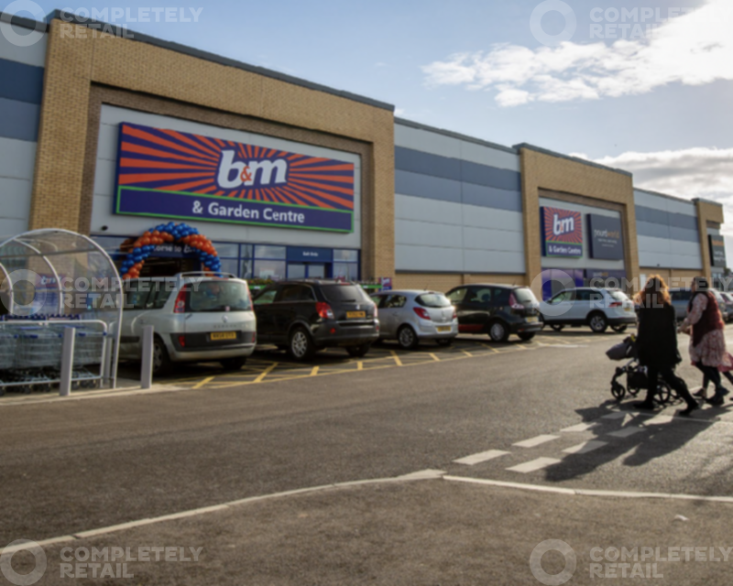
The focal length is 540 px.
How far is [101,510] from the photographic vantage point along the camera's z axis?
3.49 metres

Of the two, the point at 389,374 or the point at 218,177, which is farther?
the point at 218,177

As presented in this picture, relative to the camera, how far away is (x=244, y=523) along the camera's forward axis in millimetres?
3219

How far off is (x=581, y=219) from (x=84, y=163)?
90.6 feet

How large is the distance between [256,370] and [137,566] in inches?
341

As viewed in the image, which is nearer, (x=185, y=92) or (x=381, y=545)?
(x=381, y=545)

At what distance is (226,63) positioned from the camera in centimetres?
1884

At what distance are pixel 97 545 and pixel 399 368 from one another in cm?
850

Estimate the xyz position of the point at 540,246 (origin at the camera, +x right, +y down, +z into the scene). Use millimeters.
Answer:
(9671, -2577, 30094)

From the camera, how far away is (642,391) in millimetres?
8344

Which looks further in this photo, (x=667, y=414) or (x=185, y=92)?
(x=185, y=92)

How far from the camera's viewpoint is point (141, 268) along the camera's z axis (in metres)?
16.7

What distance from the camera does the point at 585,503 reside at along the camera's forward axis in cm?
361

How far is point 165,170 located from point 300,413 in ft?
43.7

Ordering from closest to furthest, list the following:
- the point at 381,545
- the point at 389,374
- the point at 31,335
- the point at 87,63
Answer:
the point at 381,545 < the point at 31,335 < the point at 389,374 < the point at 87,63

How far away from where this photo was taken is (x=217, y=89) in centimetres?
1862

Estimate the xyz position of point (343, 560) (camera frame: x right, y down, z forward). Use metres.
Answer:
(-0.12, 1.37, 2.75)

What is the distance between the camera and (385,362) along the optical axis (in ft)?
40.3

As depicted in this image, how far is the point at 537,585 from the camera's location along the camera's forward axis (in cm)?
253

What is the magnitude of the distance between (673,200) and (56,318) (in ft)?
151

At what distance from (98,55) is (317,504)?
17203 millimetres

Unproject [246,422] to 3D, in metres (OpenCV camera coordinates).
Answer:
(-1.38, 1.49, 6.22)

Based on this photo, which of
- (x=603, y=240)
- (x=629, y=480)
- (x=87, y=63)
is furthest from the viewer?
(x=603, y=240)
